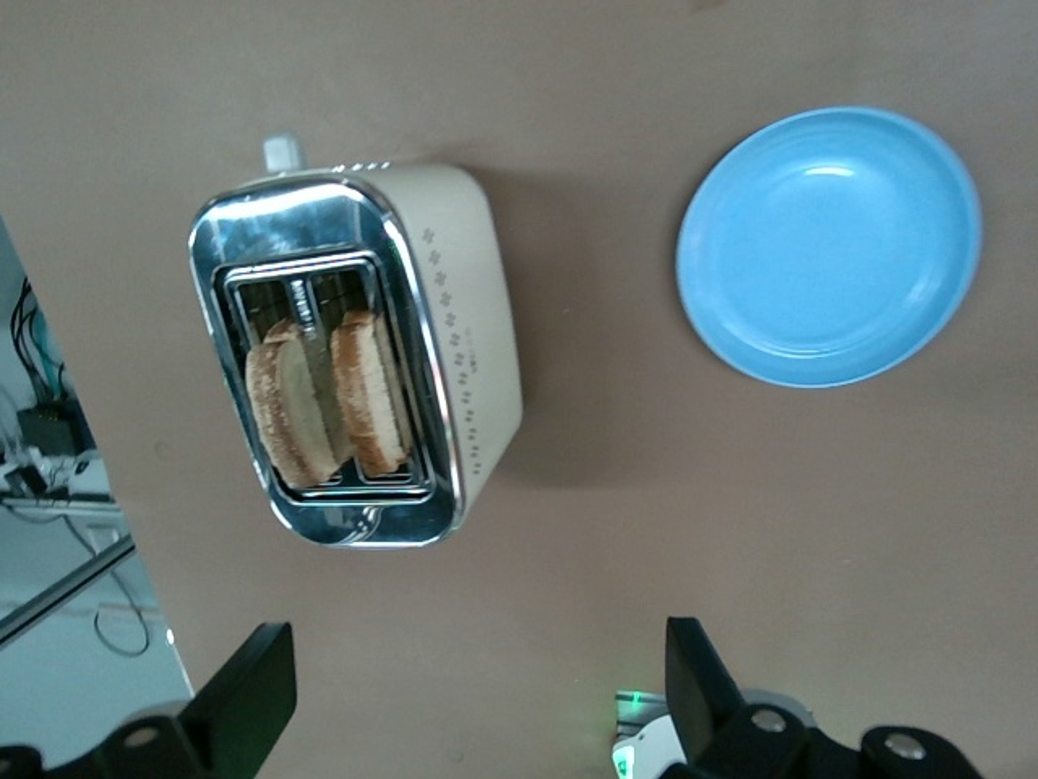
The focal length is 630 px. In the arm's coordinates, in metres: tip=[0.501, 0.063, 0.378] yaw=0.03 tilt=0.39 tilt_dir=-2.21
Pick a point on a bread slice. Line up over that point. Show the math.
Bread slice: at (368, 393)
Going straight down, the gripper lands at: (628, 292)
Offset right in the image ≈ -0.122 m
Offset up in the image ≈ -0.011 m
Image right, in the arm's axes = (cos(yaw), sin(yaw)) = (cos(0.03), sin(0.03)) = (1.000, 0.030)
Image up, in the arm's axes = (-sin(yaw), cos(yaw)) = (-0.030, 1.000)
Move = offset right · image right + offset up · image up = -0.122 · (1.000, 0.030) + (-0.011) · (-0.030, 1.000) = (-0.122, -0.015) m
Goal = tip + move = (0.501, 0.063) + (-0.122, -0.015) = (0.379, 0.048) m
Distance to move = √((-0.122)² + (-0.015)²) = 0.123 m
Lined up to begin with (within 0.02 m)? 0.123 ≥ 0.02, so no
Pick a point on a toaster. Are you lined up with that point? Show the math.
Toaster: at (304, 247)
Going straight down, the gripper lands at: (628, 292)
Offset right in the image ≈ -0.170 m
Offset up in the image ≈ 0.064 m
Image right, in the arm's axes = (cos(yaw), sin(yaw)) = (cos(0.03), sin(0.03)) = (1.000, 0.030)
Image up, in the arm's axes = (-sin(yaw), cos(yaw)) = (-0.030, 1.000)
Move = offset right · image right + offset up · image up = -0.170 · (1.000, 0.030) + 0.064 · (-0.030, 1.000) = (-0.172, 0.059) m
Goal = tip + move = (0.501, 0.063) + (-0.172, 0.059) = (0.329, 0.122) m
Distance to move = √((-0.172)² + 0.059²) = 0.182 m
Lined up (within 0.02 m)? 0.182 ≥ 0.02, so no
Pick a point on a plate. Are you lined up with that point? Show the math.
Plate: at (831, 236)
Going straight down, the gripper lands at: (628, 292)
Offset right in the image ≈ 0.147 m
Offset up in the image ≈ 0.049 m
Image right, in the arm's axes = (cos(yaw), sin(yaw)) = (cos(0.03), sin(0.03)) = (1.000, 0.030)
Image up, in the arm's axes = (-sin(yaw), cos(yaw)) = (-0.030, 1.000)
Move = offset right · image right + offset up · image up = 0.147 · (1.000, 0.030) + 0.049 · (-0.030, 1.000) = (0.146, 0.053) m
Goal = tip + move = (0.501, 0.063) + (0.146, 0.053) = (0.647, 0.116) m
Distance to move = √(0.146² + 0.053²) = 0.155 m
Lined up (within 0.02 m)? 0.155 ≥ 0.02, so no
